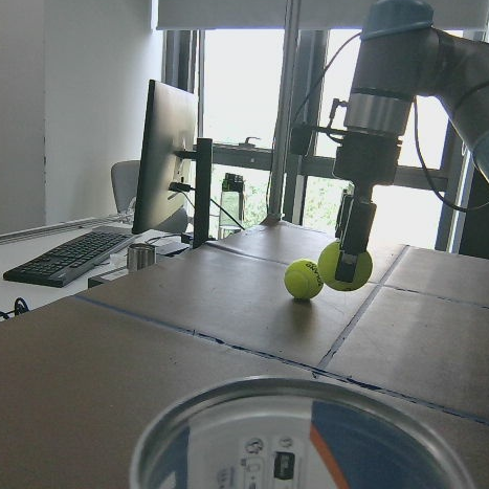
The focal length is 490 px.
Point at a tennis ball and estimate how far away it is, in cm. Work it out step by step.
Location: (304, 284)
Edges: (296, 261), (309, 298)
Span in pixels = √((309 - 296)² + (298 - 261)²) = 39 px
Physical span ≈ 6.4 cm
Depth = focal length · physical span / span in pixels = 490 · 6.4 / 39 = 80.4 cm
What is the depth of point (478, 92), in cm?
52.2
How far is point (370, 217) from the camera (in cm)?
56.7
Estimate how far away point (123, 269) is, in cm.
100.0
